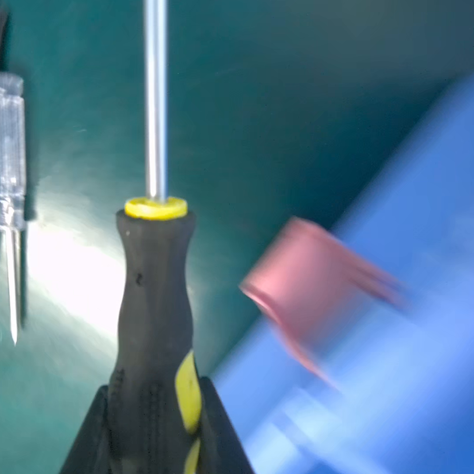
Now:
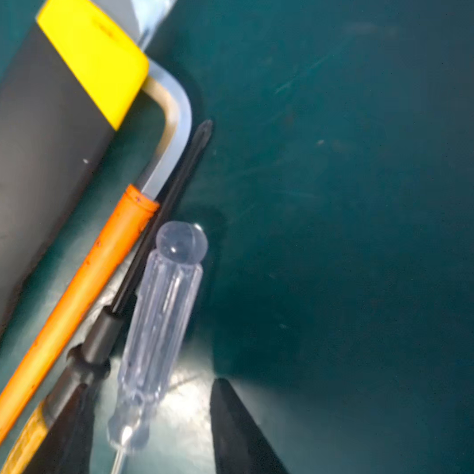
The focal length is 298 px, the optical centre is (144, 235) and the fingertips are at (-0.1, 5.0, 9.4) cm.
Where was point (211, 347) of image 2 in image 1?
[44, 155]
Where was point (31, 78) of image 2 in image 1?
out of view
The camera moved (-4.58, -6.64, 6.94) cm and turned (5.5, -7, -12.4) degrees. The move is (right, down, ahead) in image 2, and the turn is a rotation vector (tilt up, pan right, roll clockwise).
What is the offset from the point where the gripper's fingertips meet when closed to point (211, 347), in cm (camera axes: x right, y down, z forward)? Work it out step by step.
Match in image 1: (44, 155)
Lens distortion: small, but non-square pixels can throw off triangulation
Depth ≈ 9.9 cm
Right of the camera ≈ 2.2 cm
Down from the camera ≈ 3.5 cm
Offset = (right, down, depth) - fingertips = (2.2, 3.5, 9.9) - (-0.1, 5.0, 9.4) = (2.3, -1.5, 0.5) cm
Between the fingers? maybe
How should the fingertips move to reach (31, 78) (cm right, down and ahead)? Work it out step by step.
Match in image 1: out of view, so can't triangulate
Depth ≈ 7.5 cm
Right of the camera ≈ -2.9 cm
Down from the camera ≈ -3.7 cm
Offset = (right, down, depth) - fingertips = (-2.9, -3.7, 7.5) - (-0.1, 5.0, 9.4) = (-2.8, -8.7, -1.9) cm
Between the fingers? no
